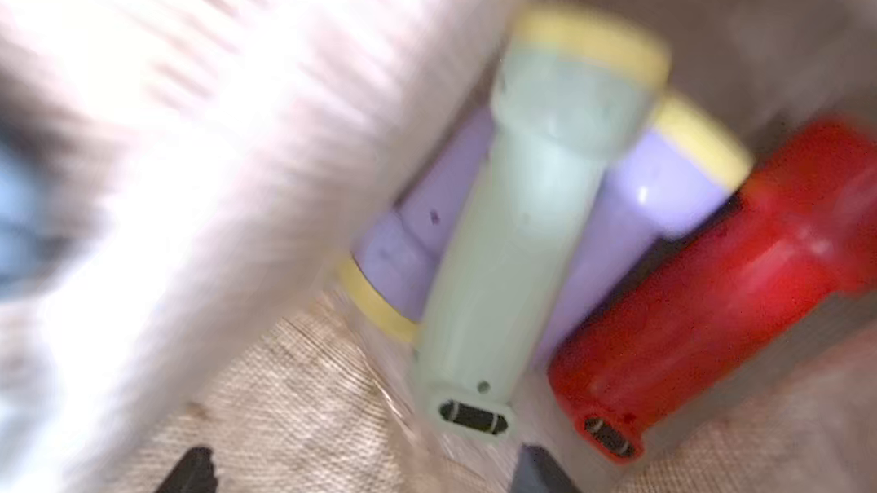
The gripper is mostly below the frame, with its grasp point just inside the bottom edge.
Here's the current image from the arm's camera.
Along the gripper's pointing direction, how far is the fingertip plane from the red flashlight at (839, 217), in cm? 7.3 centimeters
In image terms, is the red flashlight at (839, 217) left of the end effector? no
